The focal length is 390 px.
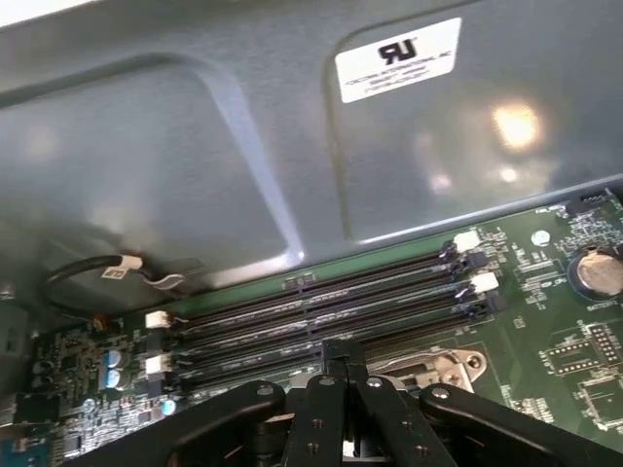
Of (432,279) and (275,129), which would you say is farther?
(432,279)

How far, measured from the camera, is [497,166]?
0.151 m

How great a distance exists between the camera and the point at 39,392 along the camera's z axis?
17.7cm

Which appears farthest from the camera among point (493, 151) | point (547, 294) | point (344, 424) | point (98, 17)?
point (547, 294)

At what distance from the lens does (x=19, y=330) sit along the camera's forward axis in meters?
0.160

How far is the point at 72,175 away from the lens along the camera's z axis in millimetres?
109

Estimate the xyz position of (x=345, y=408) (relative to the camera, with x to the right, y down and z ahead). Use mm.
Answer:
(9, 45, 102)

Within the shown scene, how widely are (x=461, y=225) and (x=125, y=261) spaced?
0.503 feet

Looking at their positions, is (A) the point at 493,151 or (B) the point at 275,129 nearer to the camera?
(B) the point at 275,129

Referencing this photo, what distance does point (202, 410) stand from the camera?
94mm

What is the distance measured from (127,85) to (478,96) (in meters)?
0.095

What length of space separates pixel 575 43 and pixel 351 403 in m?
0.118

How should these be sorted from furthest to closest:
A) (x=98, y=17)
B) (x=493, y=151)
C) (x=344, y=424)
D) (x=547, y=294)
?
1. (x=547, y=294)
2. (x=493, y=151)
3. (x=344, y=424)
4. (x=98, y=17)

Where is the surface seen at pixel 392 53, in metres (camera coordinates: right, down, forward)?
(0.019, -0.044, 0.092)

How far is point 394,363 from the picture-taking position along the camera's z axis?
0.167 metres

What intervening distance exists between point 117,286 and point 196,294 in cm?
3.9

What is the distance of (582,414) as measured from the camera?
6.01 inches

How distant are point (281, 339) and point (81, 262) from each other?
3.53 inches

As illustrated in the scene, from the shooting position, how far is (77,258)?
0.481ft

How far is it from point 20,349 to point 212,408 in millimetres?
116

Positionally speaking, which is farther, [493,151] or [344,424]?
[493,151]

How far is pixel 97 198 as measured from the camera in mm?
120

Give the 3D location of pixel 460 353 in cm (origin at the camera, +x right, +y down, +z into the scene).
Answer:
(6.5, 5.0, 16.6)
